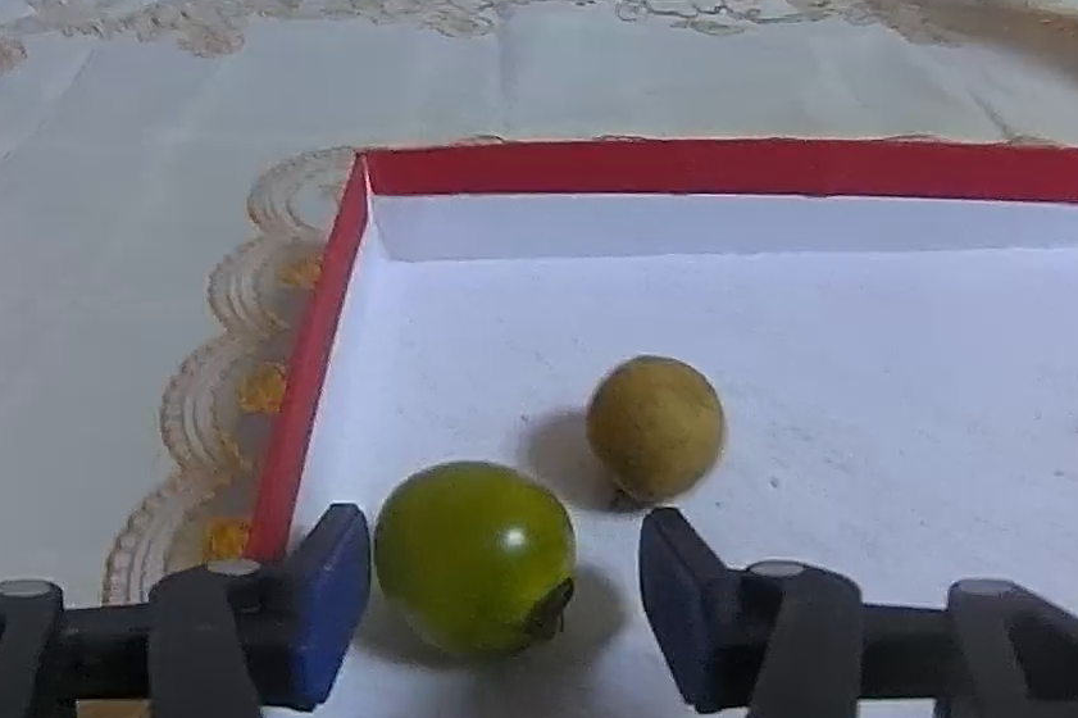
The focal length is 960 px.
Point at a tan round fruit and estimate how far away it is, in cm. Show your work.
Location: (656, 431)
Edges: (618, 366), (694, 486)
Size in pixels = sqrt((694 - 618)**2 + (486 - 366)**2) = 142 px
Physical size ~ 2.8 cm
Depth = focal length * physical size / size in pixels = 960 * 2.8 / 142 = 18.9 cm
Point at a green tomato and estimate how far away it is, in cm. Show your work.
Location: (477, 558)
Edges: (475, 462), (475, 658)
Size in pixels = 658 - 462 = 196 px
Physical size ~ 3.3 cm
Depth = focal length * physical size / size in pixels = 960 * 3.3 / 196 = 16.2 cm
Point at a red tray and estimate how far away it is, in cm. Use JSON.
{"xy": [788, 168], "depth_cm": 25.7}
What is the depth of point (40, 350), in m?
0.241
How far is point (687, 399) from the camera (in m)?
0.182
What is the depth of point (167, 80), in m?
0.395
